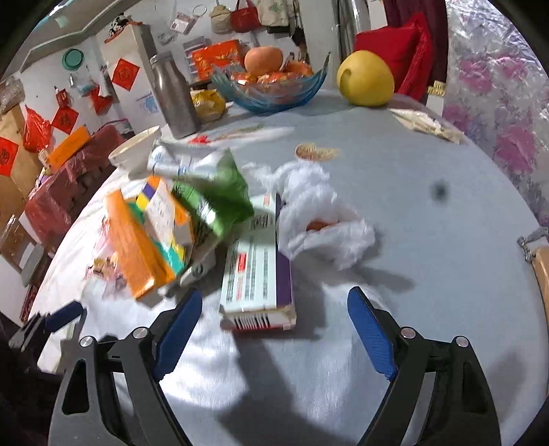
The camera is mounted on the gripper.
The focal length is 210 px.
**How far does the crumpled white plastic wrap at column 319, row 213 lie from the point of view of this shot?
Options: 12 centimeters | 6 centimeters**
12 centimeters

**How far does the flat white medicine box at column 257, row 274 lie from the point of view of this shot?
Options: 3 centimeters | 12 centimeters | 7 centimeters | 4 centimeters**
12 centimeters

**How far does the point at column 456, row 200 lie from the point of view of this shot?
Options: 9 centimeters | 30 centimeters | 16 centimeters | 56 centimeters**
16 centimeters

**How far does the point at column 271, row 268 lie from the point of view of this shot?
Options: 37 centimeters | 12 centimeters | 21 centimeters | 65 centimeters**
12 centimeters

